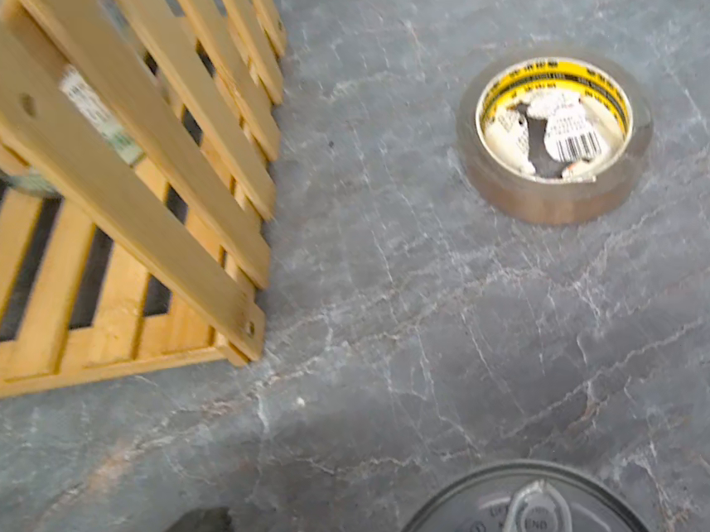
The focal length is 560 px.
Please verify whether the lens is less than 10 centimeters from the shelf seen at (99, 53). no
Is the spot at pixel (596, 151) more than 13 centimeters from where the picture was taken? yes
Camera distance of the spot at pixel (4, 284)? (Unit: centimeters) 29.9 centimeters
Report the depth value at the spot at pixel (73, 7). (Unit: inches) 6.9 inches
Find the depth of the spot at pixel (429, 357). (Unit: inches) 9.7 inches
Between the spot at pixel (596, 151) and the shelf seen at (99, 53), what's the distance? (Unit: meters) 0.211 meters
